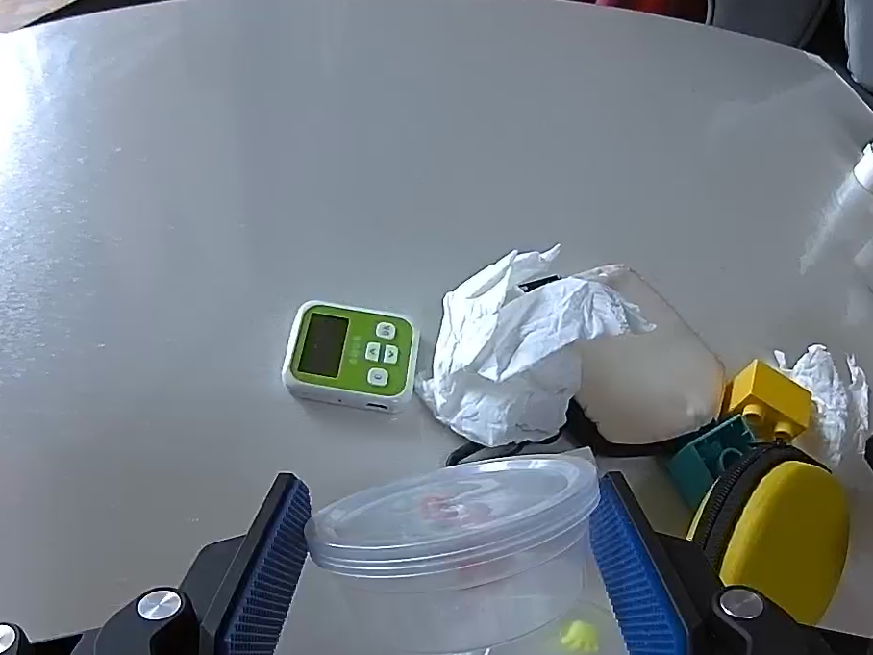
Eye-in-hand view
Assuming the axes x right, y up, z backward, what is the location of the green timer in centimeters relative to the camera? (-3.6, -0.4, -21.3)
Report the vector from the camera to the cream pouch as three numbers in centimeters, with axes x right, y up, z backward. (7.6, -1.2, -22.2)
